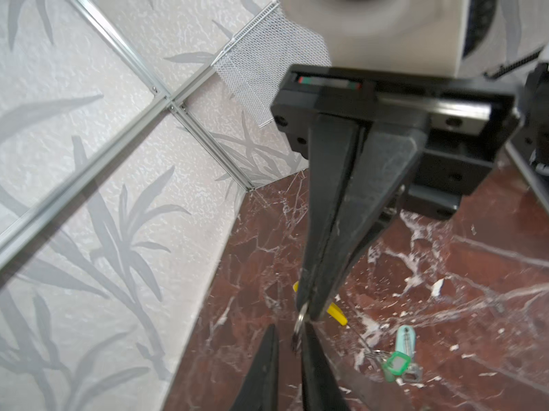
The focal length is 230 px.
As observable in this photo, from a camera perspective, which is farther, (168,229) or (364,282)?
(168,229)

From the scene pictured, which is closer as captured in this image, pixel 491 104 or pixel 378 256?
pixel 491 104

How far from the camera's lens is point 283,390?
1.227 ft

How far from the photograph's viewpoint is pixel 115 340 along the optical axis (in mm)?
516

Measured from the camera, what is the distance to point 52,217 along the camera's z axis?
462 millimetres

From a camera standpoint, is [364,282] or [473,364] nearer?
[473,364]

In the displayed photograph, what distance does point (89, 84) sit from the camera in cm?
59.7

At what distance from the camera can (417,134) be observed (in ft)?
0.275

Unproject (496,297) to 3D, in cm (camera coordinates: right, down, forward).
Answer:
(28.5, 11.0, 27.6)

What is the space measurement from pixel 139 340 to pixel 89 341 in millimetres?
95

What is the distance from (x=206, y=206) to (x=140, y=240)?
8.92 inches

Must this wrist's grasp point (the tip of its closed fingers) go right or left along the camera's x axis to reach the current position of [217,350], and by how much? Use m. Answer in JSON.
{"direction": "left", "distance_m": 0.128}

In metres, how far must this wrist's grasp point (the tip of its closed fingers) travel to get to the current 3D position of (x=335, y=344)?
0.329

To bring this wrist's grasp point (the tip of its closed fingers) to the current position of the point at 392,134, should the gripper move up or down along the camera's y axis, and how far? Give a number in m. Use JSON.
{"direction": "up", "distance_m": 0.077}

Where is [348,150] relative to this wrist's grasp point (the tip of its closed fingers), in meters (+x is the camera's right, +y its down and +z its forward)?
(0.026, -0.072, 0.001)

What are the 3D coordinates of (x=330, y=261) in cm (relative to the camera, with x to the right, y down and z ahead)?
(2.3, 2.1, 9.2)

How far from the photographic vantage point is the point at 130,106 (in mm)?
665

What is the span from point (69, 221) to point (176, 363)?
1.278ft

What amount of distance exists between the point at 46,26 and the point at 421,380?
94.8 centimetres

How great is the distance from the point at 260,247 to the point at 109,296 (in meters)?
0.347

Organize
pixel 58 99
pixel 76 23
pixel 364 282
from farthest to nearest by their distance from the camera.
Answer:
pixel 76 23, pixel 58 99, pixel 364 282

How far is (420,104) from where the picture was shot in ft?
0.300

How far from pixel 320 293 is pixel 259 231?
59.3cm

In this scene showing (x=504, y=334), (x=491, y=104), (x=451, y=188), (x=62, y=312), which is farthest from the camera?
(x=62, y=312)

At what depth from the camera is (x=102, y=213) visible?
21.88 inches

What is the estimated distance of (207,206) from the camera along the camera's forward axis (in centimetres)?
78.9

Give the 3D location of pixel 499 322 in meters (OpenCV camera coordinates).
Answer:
(0.274, 0.134, 0.262)
